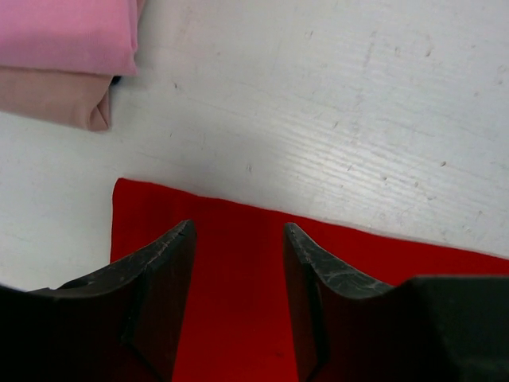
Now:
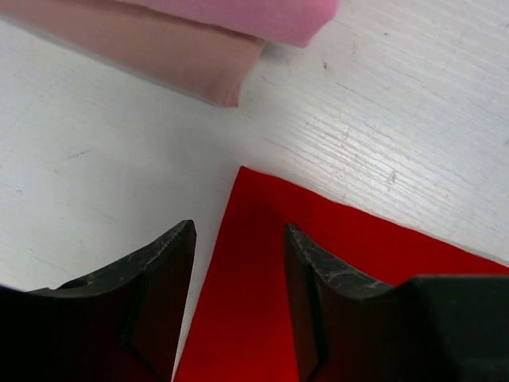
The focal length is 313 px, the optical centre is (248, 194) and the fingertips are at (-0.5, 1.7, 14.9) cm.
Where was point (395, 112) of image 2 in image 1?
[239, 114]
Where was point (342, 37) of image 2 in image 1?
[184, 60]
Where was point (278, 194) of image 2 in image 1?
[157, 197]
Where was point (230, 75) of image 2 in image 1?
[82, 105]
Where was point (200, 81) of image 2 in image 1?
[62, 113]
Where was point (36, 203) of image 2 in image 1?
out of view
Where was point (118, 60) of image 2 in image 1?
out of view
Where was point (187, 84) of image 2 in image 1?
[53, 117]
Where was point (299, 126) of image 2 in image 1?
[164, 137]
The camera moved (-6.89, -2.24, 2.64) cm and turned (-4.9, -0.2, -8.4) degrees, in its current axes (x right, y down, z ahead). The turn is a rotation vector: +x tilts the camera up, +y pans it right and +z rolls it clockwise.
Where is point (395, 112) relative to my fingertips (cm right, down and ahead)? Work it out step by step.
Same point in image 1: (239, 114)
Lens distortion: small
Corrected for the turn = (239, 114) rotated by (4.9, 0.2, 8.4) degrees = (254, 84)
Parallax in x = 254 - 395 = -141 px
Pixels from centre = 254 - 248 = 6 px
Depth = (focal length * move right - pixels from centre * move ahead) / parallax = (313 * (-6.89) - 6 * 2.64) / (-141) = (-2156.57 - 15.84) / (-141) = -2172.41 / (-141) = 15.4 cm
Right of the camera = (x - centre x) * depth / focal length = (395 - 248) * 15.4 / 313 = 7.2 cm
Down from the camera = (y - centre y) * depth / focal length = (112 - 194) * 15.4 / 313 = -4.0 cm
From the fingertips = (right, down, depth) - fingertips = (7.2, -4.0, 15.4) - (-0.5, 1.7, 14.9) = (7.7, -5.7, 0.5) cm
Is that point where the fingertips would close? no
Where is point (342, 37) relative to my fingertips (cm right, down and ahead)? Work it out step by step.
Same point in image 1: (184, 60)
Lens distortion: small
Corrected for the turn = (184, 60) rotated by (4.9, 0.2, 8.4) degrees = (206, 19)
Parallax in x = 206 - 342 = -136 px
Pixels from centre = 206 - 248 = -42 px
Depth = (focal length * move right - pixels from centre * move ahead) / parallax = (313 * (-6.89) - (-42) * 2.64) / (-136) = (-2156.57 - (-110.88)) / (-136) = -2045.69 / (-136) = 15.0 cm
Right of the camera = (x - centre x) * depth / focal length = (342 - 248) * 15.0 / 313 = 4.5 cm
Down from the camera = (y - centre y) * depth / focal length = (37 - 194) * 15.0 / 313 = -7.5 cm
From the fingertips = (right, down, depth) - fingertips = (4.5, -7.5, 15.0) - (-0.5, 1.7, 14.9) = (5.0, -9.2, 0.1) cm
Is that point where the fingertips would close? no
